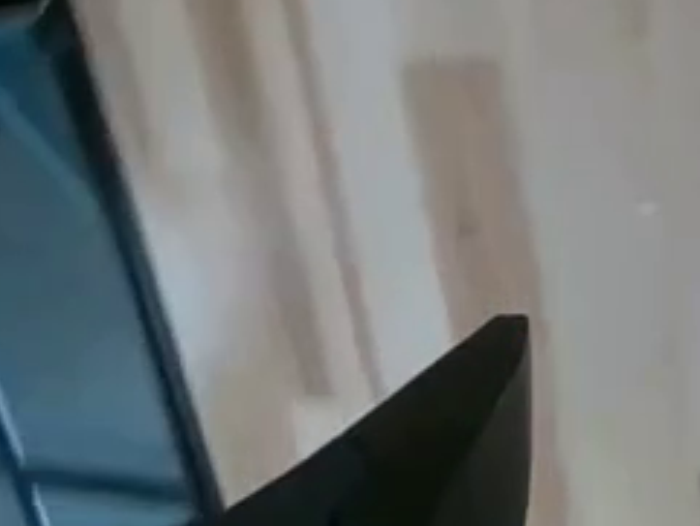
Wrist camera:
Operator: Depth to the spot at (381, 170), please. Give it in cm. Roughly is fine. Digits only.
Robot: 34
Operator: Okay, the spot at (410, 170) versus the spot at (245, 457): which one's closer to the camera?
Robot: spot at (410, 170)
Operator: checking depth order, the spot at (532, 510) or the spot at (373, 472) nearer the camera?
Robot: spot at (373, 472)
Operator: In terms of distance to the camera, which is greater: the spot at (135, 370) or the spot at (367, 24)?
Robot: spot at (135, 370)
